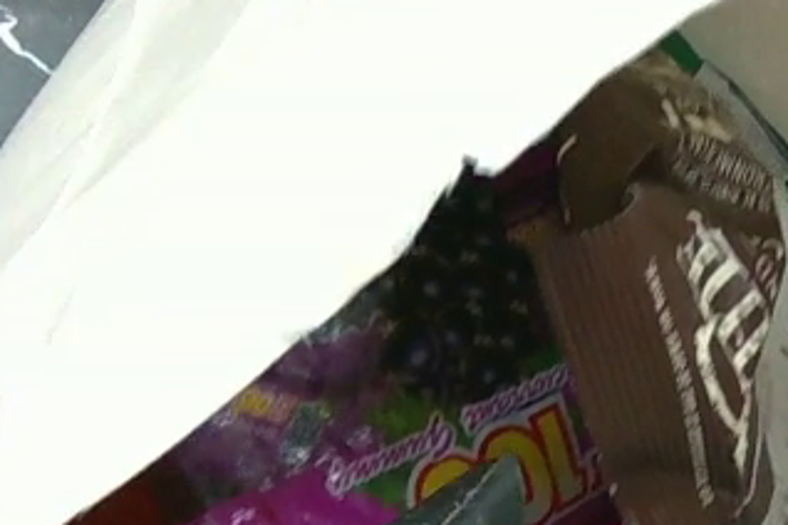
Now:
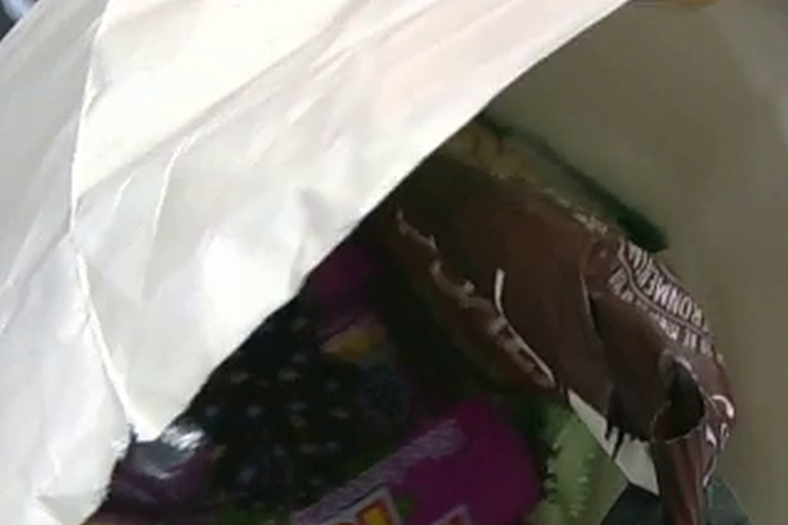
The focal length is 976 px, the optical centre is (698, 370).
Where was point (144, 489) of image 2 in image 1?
[305, 364]
